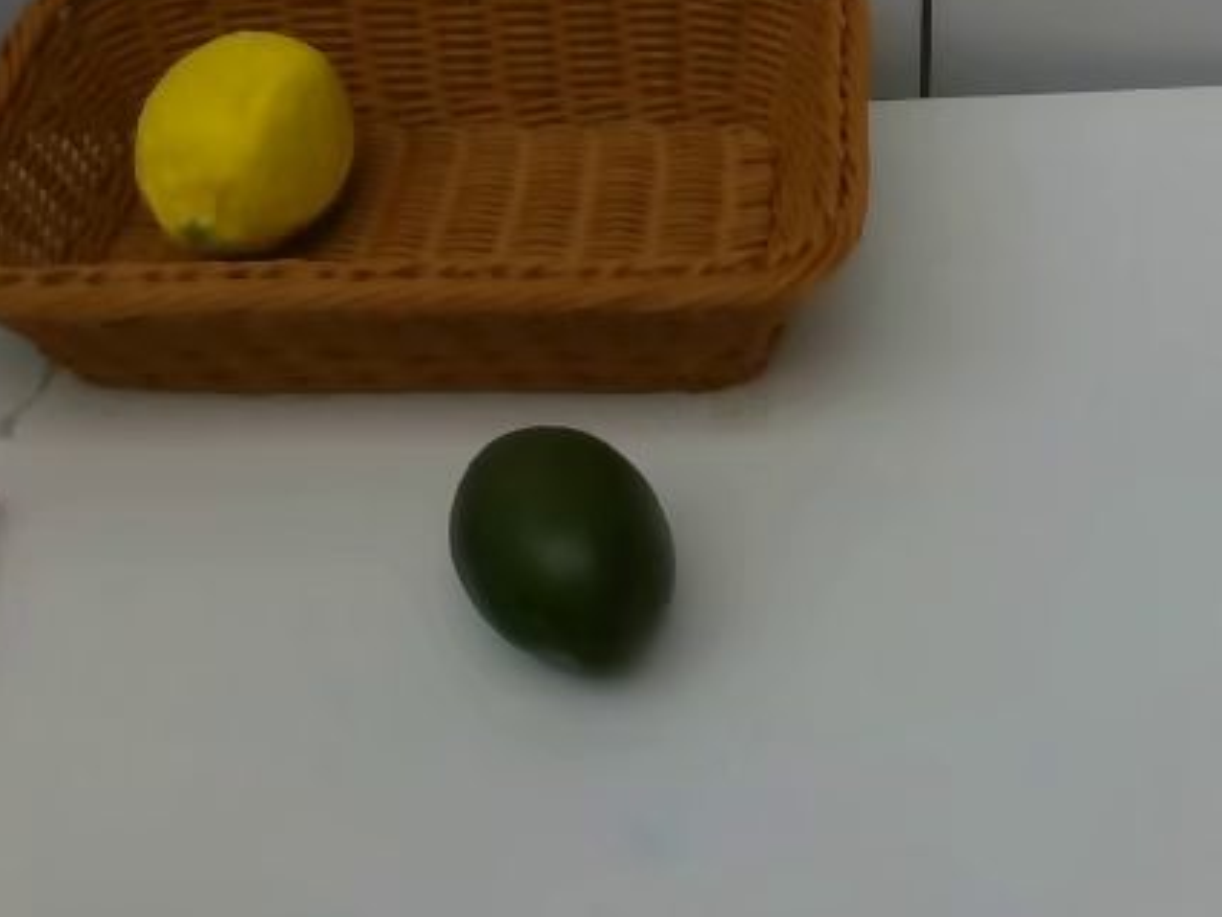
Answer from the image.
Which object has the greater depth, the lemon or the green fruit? the lemon
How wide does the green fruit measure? 6.7 centimetres
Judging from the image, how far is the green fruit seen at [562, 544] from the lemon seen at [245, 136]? 23.2 centimetres
